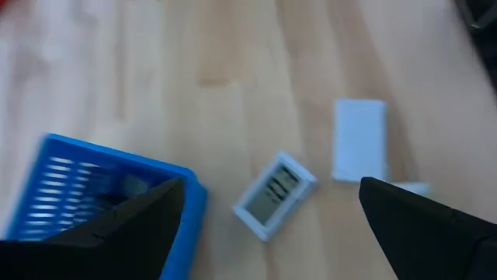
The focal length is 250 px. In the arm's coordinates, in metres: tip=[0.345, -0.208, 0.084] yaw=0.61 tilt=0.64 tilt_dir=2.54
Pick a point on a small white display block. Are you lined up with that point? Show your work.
Small white display block: pixel (273, 194)
Going straight down, the gripper lands at: (292, 193)
Offset right in the image ≈ -0.015 m
Offset up in the image ≈ -0.001 m
Image right, in the arm's axes = (cos(yaw), sin(yaw)) = (cos(0.61), sin(0.61)) = (0.820, 0.573)
Image up, in the arm's axes = (-sin(yaw), cos(yaw)) = (-0.573, 0.820)
Move = offset right * image right + offset up * image up = -0.015 * (0.820, 0.573) + (-0.001) * (-0.573, 0.820) = (-0.012, -0.009) m
Target = tip + move = (0.345, -0.208) + (-0.012, -0.009) = (0.333, -0.217) m
Distance to move = sqrt((-0.012)^2 + (-0.009)^2) = 0.015 m
Lined up (within 0.02 m)? 0.015 < 0.02, so yes
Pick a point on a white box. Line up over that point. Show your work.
White box: pixel (359, 140)
Going straight down, the gripper lands at: (292, 193)
Offset right in the image ≈ 0.049 m
Offset up in the image ≈ 0.037 m
Image right, in the arm's axes = (cos(yaw), sin(yaw)) = (cos(0.61), sin(0.61)) = (0.820, 0.573)
Image up, in the arm's axes = (-sin(yaw), cos(yaw)) = (-0.573, 0.820)
Move = offset right * image right + offset up * image up = 0.049 * (0.820, 0.573) + 0.037 * (-0.573, 0.820) = (0.019, 0.058) m
Target = tip + move = (0.345, -0.208) + (0.019, 0.058) = (0.364, -0.150) m
Distance to move = sqrt(0.019^2 + 0.058^2) = 0.061 m
Lined up already (within 0.02 m)? 0.061 >= 0.02, so no
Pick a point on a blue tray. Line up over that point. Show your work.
Blue tray: pixel (70, 179)
Going straight down, the gripper lands at: (292, 193)
Offset right in the image ≈ -0.204 m
Offset up in the image ≈ 0.013 m
Image right, in the arm's axes = (cos(yaw), sin(yaw)) = (cos(0.61), sin(0.61)) = (0.820, 0.573)
Image up, in the arm's axes = (-sin(yaw), cos(yaw)) = (-0.573, 0.820)
Move = offset right * image right + offset up * image up = -0.204 * (0.820, 0.573) + 0.013 * (-0.573, 0.820) = (-0.175, -0.106) m
Target = tip + move = (0.345, -0.208) + (-0.175, -0.106) = (0.170, -0.314) m
Distance to move = sqrt((-0.175)^2 + (-0.106)^2) = 0.205 m
Lined up already (within 0.02 m)? 0.205 >= 0.02, so no
